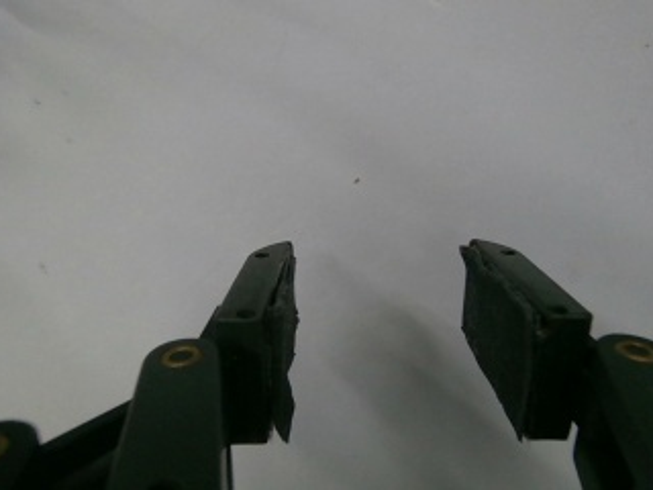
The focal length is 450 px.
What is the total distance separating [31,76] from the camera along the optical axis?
0.166 meters

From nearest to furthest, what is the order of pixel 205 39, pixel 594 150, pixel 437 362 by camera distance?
pixel 437 362 → pixel 594 150 → pixel 205 39

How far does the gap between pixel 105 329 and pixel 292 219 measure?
0.064 m

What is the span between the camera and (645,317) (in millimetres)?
123

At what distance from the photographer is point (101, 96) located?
161mm

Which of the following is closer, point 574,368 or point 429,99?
point 574,368

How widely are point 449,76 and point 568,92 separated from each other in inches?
1.63

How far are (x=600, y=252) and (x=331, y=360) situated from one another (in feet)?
0.286

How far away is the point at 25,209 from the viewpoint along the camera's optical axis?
0.147 metres

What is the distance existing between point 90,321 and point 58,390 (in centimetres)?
2.0

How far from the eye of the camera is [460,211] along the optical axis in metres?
0.138

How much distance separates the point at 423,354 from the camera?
0.123 metres

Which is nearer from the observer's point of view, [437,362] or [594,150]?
[437,362]

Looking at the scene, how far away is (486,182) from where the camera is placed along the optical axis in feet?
0.461

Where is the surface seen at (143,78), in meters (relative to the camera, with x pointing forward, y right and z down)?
(0.163, -0.066, -0.060)

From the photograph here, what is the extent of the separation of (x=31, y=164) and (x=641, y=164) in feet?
0.666

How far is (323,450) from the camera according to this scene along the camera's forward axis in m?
0.116

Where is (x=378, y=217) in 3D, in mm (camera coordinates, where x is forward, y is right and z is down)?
(138, 16, -9)

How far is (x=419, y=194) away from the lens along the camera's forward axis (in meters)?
0.140

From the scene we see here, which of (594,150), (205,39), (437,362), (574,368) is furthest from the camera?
(205,39)

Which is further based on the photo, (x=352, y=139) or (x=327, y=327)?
(x=352, y=139)

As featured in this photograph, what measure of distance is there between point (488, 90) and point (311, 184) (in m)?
0.072

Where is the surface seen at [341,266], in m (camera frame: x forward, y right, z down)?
(0.133, 0.005, 0.006)
